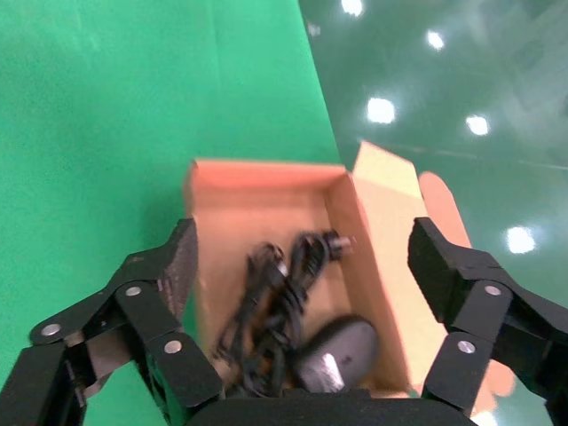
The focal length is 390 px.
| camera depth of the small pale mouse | not in view |
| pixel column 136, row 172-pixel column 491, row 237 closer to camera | pixel column 136, row 172 |
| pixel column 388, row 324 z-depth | 38 cm |
